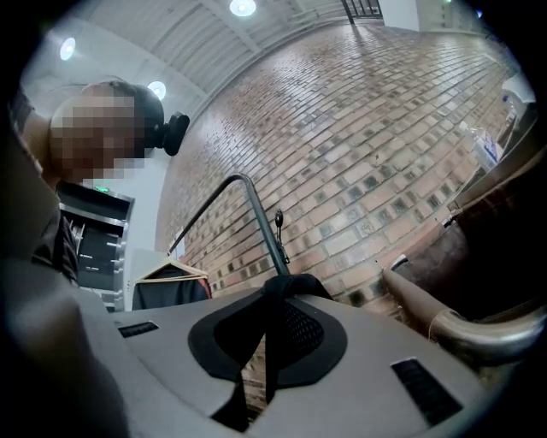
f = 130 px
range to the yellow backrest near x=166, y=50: Yellow backrest not found
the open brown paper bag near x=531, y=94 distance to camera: Can't see any open brown paper bag
